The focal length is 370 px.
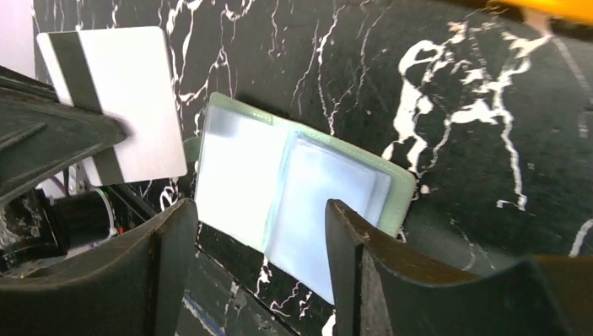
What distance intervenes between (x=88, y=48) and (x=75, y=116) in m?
0.033

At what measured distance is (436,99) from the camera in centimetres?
18.2

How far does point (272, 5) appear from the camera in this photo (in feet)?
0.765

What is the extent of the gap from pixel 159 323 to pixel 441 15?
0.173 metres

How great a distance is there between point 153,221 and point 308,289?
16.7 centimetres

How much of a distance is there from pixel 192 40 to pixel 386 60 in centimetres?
16.8

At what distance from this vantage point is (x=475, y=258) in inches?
7.24

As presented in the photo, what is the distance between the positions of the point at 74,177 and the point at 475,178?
1.588 feet

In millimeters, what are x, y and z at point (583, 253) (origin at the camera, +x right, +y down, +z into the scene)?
(120, 36, 159)

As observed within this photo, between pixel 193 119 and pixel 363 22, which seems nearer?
pixel 363 22

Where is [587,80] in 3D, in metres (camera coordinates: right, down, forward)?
(0.112, -0.034, 0.146)

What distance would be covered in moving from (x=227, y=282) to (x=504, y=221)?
228mm

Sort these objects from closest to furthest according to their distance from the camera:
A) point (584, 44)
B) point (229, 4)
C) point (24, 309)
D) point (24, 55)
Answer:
point (24, 309) → point (584, 44) → point (229, 4) → point (24, 55)

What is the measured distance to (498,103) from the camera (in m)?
0.166

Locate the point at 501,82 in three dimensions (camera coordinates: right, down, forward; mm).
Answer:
(90, -38, 164)

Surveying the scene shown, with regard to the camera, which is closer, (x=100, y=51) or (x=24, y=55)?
(x=100, y=51)

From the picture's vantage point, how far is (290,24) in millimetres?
227

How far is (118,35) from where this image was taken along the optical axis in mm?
161

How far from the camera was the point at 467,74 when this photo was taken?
17.1 centimetres

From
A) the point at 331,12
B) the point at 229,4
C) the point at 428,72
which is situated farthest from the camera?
the point at 229,4

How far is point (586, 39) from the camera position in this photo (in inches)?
5.66

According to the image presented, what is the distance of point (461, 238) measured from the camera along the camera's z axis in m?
0.186

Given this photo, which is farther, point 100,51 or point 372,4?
point 372,4
